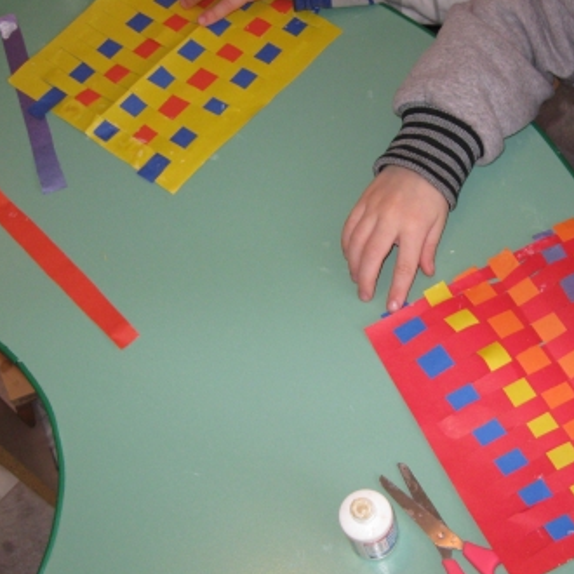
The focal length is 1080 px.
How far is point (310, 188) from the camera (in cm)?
82.2
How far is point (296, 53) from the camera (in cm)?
88.1
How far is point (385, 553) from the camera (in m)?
0.69
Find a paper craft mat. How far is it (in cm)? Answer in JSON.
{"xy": [559, 399], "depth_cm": 72.6}
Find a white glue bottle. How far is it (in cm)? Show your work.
Pixel: (369, 522)
Edge pixels: (355, 491), (381, 557)
Span in pixels = √((381 - 355)² + (557 - 491)²) = 71 px
Physical span ≈ 4.4 cm
Distance from the camera = focal length × physical span / span in pixels = 1080 × 4.4 / 71 = 66.9 cm
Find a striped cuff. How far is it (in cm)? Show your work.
Pixel: (433, 150)
Edge pixels: (397, 134), (472, 167)
Span in pixels = √((472 - 397)² + (167 - 134)²) = 82 px
Physical span ≈ 6.1 cm
Distance from the camera = focal length × physical span / span in pixels = 1080 × 6.1 / 82 = 80.3 cm
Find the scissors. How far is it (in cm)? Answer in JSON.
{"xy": [453, 569], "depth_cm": 68.0}
